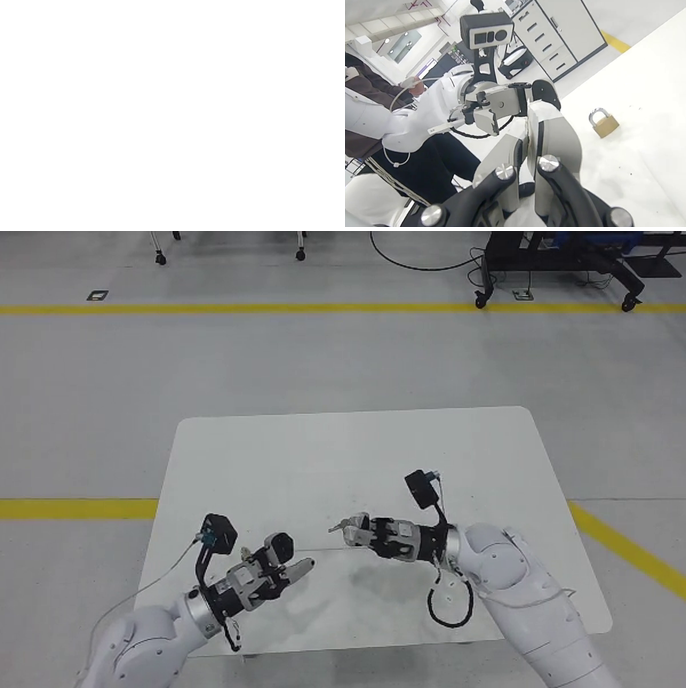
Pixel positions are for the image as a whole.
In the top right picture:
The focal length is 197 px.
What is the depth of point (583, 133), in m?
0.43
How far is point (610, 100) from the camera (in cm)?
44.8
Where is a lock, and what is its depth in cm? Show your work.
Position in the image: (605, 123)
Endpoints: (593, 128), (610, 114)
Apparent span = √((610 - 593)² + (128 - 114)²) = 22 px
Physical span ≈ 4.1 cm
Depth = focal length · physical span / apparent span = 197 · 4.1 / 22 = 36.7 cm
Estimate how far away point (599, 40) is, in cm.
195.6
